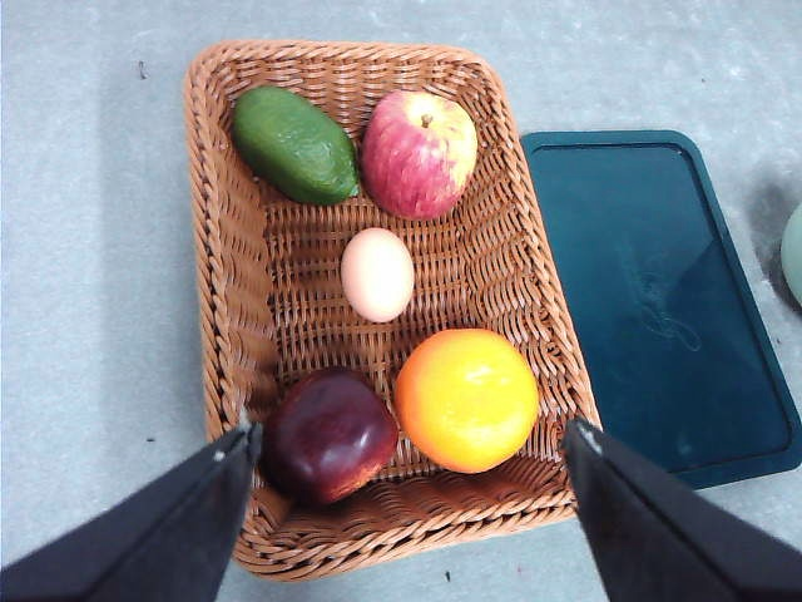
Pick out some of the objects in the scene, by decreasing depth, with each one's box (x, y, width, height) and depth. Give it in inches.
- dark teal tray: [523, 132, 279, 355], 15.7 in
- brown wicker basket: [184, 40, 414, 541], 13.5 in
- green avocado: [233, 87, 127, 119], 12.9 in
- brown egg: [341, 228, 74, 94], 12.7 in
- red apple: [361, 90, 116, 129], 12.7 in
- orange fruit: [395, 329, 144, 144], 11.2 in
- red apple: [262, 367, 136, 137], 10.5 in

